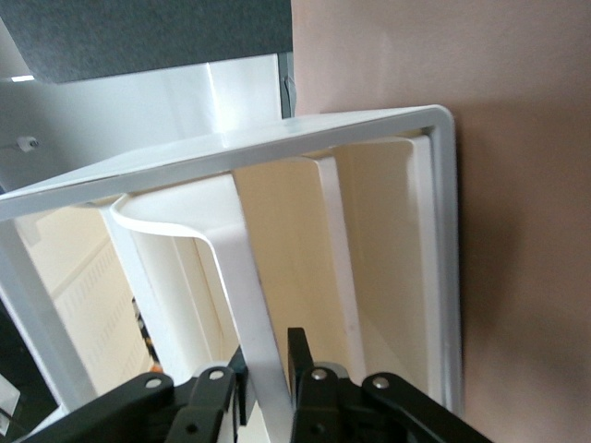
Query: What's the camera's distance to the spot at pixel (396, 360)? No need to be exact. Tell me briefly.
Result: I'd estimate 38 centimeters.
Query: How far from the spot at pixel (131, 280) is the spot at pixel (317, 408)? No need to be exact. Tell me briefly.
Result: It comes to 17 centimeters.
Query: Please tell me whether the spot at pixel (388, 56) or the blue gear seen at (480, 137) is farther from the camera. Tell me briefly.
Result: I can't spot any blue gear.
